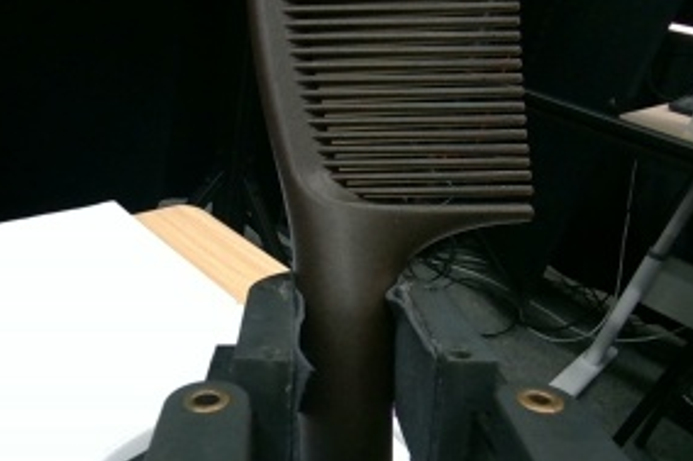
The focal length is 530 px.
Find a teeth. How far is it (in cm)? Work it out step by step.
Pixel: (408, 64)
Edges: (305, 101), (520, 95)
Size in the image = √((520 - 305)² + (101 - 95)²) = 215 px
Actual size ≈ 4.0 cm
Depth = focal length × actual size / size in the image = 530 × 4.0 / 215 = 9.9 cm
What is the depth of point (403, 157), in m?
0.10
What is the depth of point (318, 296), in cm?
9.6
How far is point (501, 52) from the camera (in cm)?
9.8
